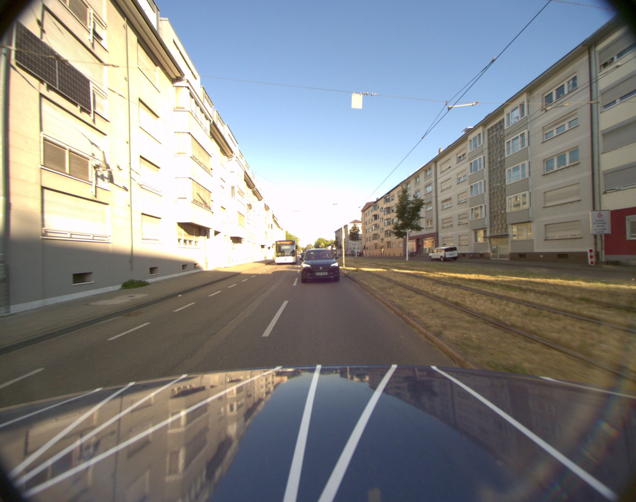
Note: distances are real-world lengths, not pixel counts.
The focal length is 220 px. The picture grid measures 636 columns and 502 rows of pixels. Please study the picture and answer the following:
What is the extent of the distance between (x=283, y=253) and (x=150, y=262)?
57.0 ft

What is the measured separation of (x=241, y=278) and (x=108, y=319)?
8680 mm

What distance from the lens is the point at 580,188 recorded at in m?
16.4

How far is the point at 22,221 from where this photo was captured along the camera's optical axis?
5.95m

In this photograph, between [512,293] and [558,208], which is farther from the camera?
[558,208]

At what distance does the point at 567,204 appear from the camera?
56.5ft

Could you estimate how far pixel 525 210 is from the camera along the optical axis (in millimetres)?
20199

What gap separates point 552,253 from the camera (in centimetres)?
1845

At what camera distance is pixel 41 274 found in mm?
6371

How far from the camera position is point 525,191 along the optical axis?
20174 mm

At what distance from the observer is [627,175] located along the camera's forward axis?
13941 mm

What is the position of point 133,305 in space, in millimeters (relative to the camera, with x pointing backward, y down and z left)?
(-7095, 1643, 5891)

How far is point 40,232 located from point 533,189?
100 feet

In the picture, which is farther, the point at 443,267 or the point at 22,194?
the point at 443,267

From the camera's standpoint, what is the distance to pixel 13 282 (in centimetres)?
573

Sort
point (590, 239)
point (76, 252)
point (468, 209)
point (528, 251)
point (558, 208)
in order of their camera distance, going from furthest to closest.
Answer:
point (468, 209) → point (528, 251) → point (558, 208) → point (590, 239) → point (76, 252)

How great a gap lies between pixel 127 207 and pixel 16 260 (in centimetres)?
425

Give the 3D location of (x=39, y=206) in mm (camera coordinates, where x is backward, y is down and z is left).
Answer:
(-6425, -1366, 8053)

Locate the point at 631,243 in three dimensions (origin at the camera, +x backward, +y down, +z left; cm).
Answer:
(-1382, -61, -1931)

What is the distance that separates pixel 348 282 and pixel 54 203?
10766 mm

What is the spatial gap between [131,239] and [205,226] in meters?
5.80

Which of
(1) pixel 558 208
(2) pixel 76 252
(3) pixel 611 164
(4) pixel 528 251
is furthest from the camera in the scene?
(4) pixel 528 251

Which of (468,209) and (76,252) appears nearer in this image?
(76,252)
